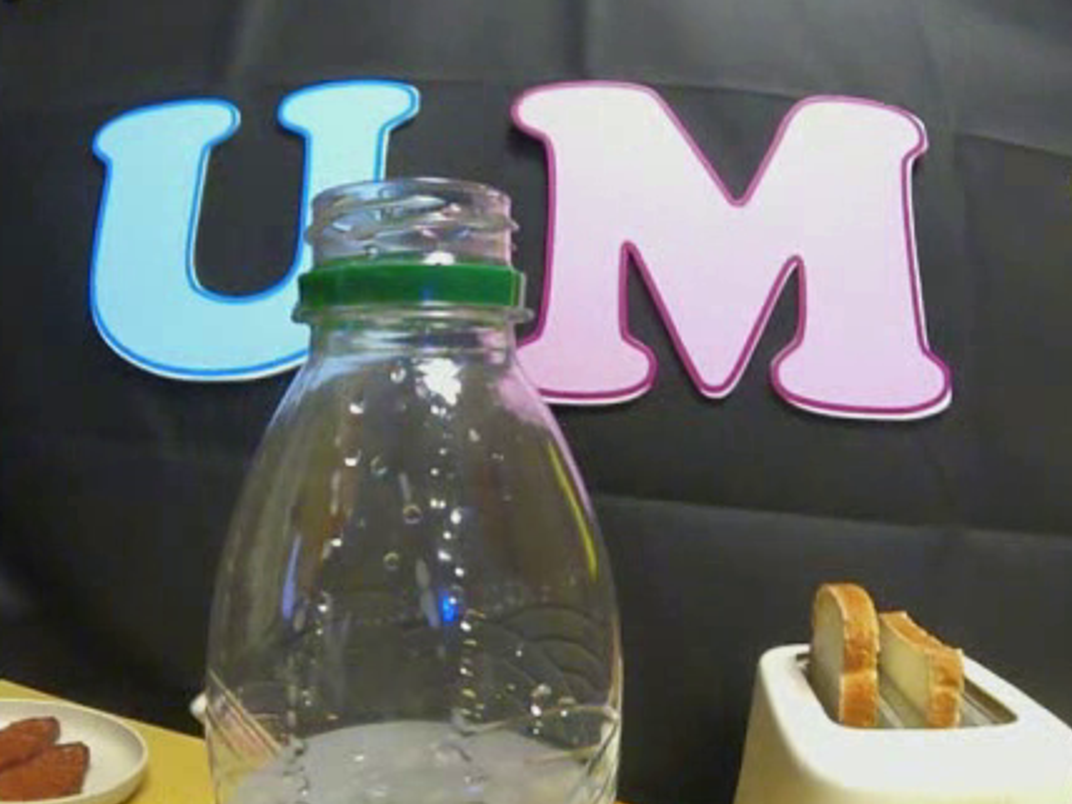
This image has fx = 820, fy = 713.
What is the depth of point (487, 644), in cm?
9.7
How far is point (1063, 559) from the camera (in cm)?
49.5
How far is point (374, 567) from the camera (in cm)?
9.7
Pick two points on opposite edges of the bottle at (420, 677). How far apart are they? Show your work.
True size ≈ 5.5 cm
Opposite edges: (209, 677), (619, 677)
Size in the image = 619 - 209 = 410 px
